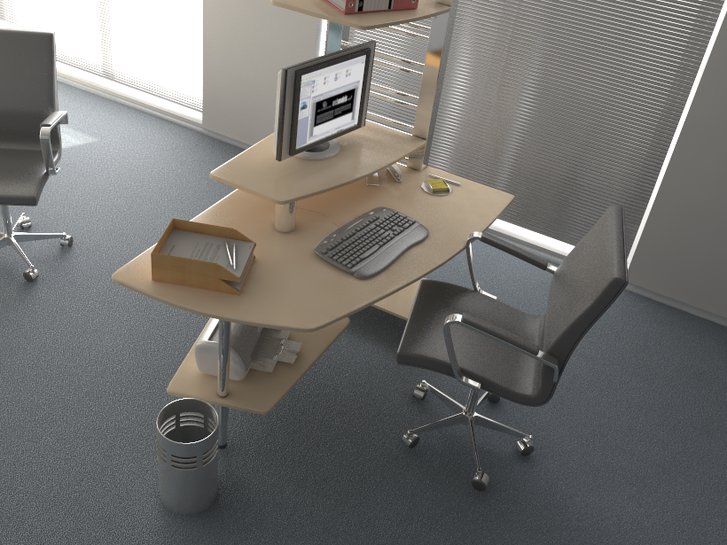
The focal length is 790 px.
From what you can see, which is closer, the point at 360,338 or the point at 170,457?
the point at 170,457

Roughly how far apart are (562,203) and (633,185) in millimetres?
384

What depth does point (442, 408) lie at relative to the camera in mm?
3367

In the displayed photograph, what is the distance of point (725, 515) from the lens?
3.10 m

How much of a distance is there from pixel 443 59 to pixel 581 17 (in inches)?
37.8

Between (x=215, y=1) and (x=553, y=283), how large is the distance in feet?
9.33

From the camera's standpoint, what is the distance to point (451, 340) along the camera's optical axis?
269cm

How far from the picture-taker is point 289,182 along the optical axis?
298 cm

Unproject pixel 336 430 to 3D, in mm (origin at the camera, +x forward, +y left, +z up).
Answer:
(3193, 110, -636)

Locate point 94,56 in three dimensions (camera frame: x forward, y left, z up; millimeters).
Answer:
(5417, 1896, 1524)

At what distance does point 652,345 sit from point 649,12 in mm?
1568

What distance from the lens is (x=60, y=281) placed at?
373cm

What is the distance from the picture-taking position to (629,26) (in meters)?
3.70

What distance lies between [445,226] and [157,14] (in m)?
2.87

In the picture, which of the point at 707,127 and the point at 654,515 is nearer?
the point at 654,515

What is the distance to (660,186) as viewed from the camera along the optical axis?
3.93m

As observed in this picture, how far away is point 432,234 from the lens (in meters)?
3.10

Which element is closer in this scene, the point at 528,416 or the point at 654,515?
the point at 654,515

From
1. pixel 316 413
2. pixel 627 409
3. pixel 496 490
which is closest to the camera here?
pixel 496 490

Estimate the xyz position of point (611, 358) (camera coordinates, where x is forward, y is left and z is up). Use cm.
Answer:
(378, -116, -40)

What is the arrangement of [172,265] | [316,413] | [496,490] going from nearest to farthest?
[172,265]
[496,490]
[316,413]

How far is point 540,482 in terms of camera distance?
10.2ft

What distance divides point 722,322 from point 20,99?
11.9ft
